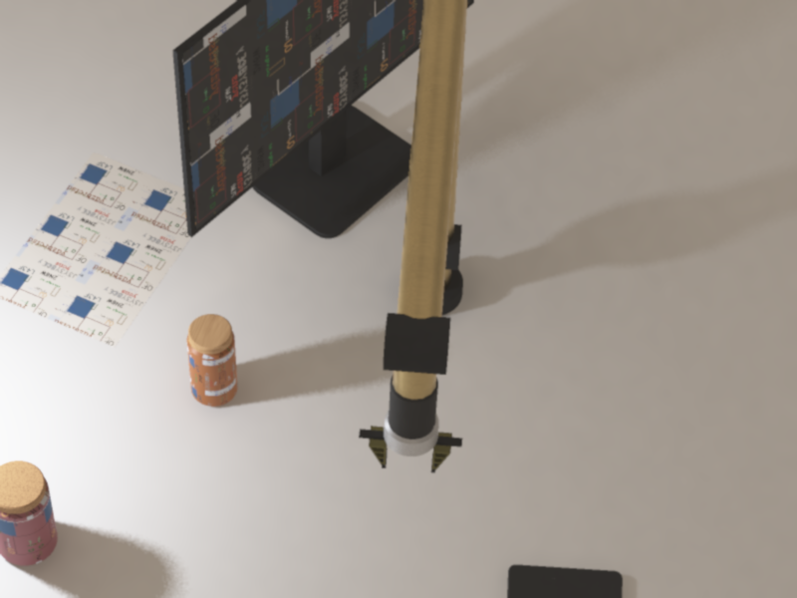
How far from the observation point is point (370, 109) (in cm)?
367.5

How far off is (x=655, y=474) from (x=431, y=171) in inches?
28.85

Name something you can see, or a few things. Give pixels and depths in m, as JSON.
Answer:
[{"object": "jar", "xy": [212, 360], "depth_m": 3.246}]

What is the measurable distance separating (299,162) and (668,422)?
69.0 centimetres

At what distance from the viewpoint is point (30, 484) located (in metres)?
3.090

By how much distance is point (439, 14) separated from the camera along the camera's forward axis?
2.827 metres

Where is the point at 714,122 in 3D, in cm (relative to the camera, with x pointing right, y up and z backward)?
(48.1, 26.9, -367.2)

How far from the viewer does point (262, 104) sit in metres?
3.298

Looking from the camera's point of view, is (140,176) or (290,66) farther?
(140,176)

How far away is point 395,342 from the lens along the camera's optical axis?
2.654 meters

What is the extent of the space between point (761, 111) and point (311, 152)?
0.699 meters

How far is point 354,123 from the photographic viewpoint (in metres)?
3.644

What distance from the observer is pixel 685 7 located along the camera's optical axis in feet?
12.520

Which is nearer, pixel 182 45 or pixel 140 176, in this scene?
pixel 182 45

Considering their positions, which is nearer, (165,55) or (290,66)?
(290,66)

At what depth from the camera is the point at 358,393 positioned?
3.358m

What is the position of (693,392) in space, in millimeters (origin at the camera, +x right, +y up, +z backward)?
(412, -130, -3370)

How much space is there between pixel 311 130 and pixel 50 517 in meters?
0.695
